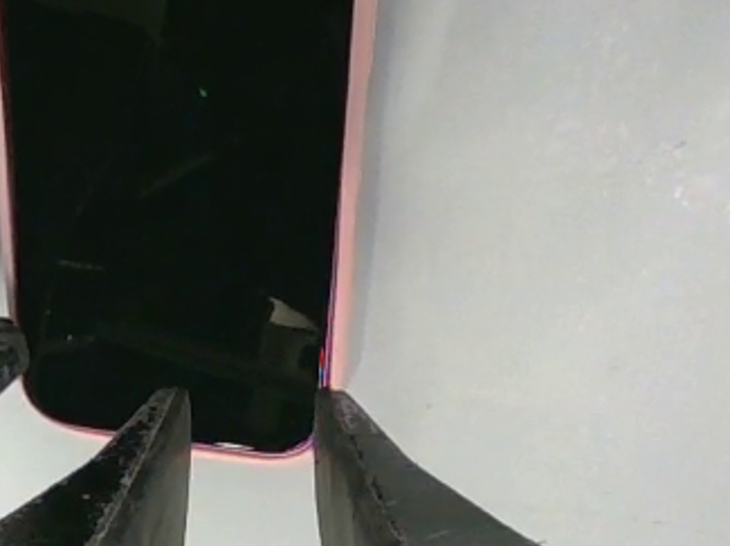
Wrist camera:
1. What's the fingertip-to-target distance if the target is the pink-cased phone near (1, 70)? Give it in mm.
The straight-line distance between the gripper tips and the pink-cased phone near (1, 70) is 88 mm.
